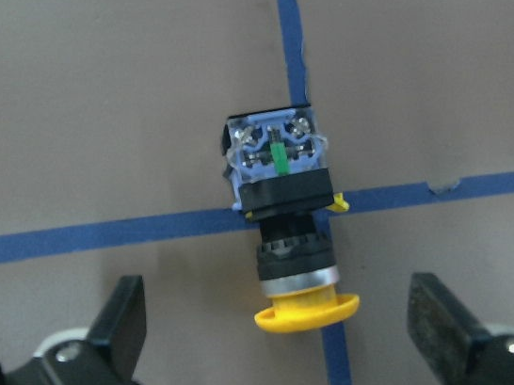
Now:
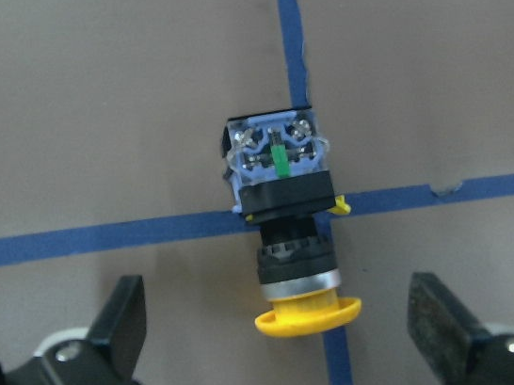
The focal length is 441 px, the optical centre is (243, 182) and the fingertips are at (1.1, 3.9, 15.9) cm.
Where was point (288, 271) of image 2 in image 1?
[287, 268]
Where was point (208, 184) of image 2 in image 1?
[208, 181]
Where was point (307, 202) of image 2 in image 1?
[306, 200]
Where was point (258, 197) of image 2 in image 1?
[257, 194]
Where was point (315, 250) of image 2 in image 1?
[314, 247]
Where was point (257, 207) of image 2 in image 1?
[256, 204]
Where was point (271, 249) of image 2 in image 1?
[270, 246]
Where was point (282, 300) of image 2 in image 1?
[282, 296]
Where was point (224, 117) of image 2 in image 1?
[224, 115]
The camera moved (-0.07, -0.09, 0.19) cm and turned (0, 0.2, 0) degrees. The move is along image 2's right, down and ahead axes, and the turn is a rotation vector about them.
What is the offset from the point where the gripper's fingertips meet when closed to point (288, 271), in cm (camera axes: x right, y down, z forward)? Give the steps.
Match in image 1: (287, 268)
Lens distortion: small
With the camera's turn undone = (287, 268) rotated by (0, -0.2, 0) degrees = (285, 268)
Shift in x = 285 - 288 = -3 px, too small to triangulate
Depth by eye ≈ 15.1 cm
Right of the camera = (x - centre x) * depth / focal length = (288 - 243) * 15.1 / 441 = 1.5 cm
Down from the camera = (y - centre y) * depth / focal length = (271 - 182) * 15.1 / 441 = 3.0 cm
From the fingertips = (right, down, depth) - fingertips = (1.5, 3.0, 15.1) - (1.1, 3.9, 15.9) = (0.4, -0.9, -0.8) cm
Is that point where the fingertips would close? yes
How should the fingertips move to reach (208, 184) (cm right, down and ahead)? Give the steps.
Match in image 1: (208, 181)
Lens distortion: small
With the camera's turn undone = (208, 181) rotated by (0, -0.2, 0) degrees = (206, 181)
Shift in y = 181 - 184 = -3 px, too small to triangulate
Depth by eye ≈ 18.0 cm
Right of the camera = (x - centre x) * depth / focal length = (208 - 243) * 18.0 / 441 = -1.4 cm
Down from the camera = (y - centre y) * depth / focal length = (184 - 182) * 18.0 / 441 = 0.1 cm
From the fingertips = (right, down, depth) - fingertips = (-1.4, 0.1, 18.0) - (1.1, 3.9, 15.9) = (-2.5, -3.8, 2.1) cm
Is that point where the fingertips would close? no
